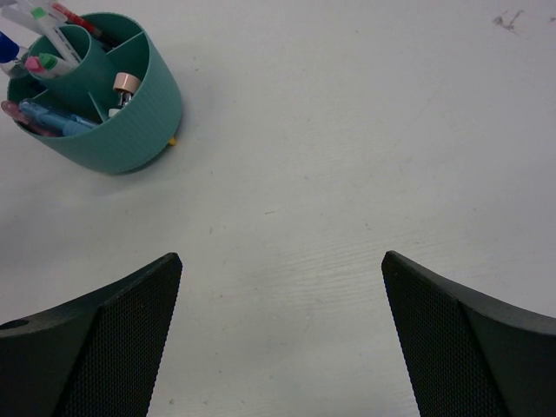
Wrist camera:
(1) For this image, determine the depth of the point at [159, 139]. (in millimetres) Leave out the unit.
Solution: 355
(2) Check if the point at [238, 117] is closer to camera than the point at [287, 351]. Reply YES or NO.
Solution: NO
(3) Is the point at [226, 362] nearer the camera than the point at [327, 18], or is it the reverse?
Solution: point at [226, 362]
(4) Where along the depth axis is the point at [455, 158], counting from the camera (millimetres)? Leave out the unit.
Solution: 338
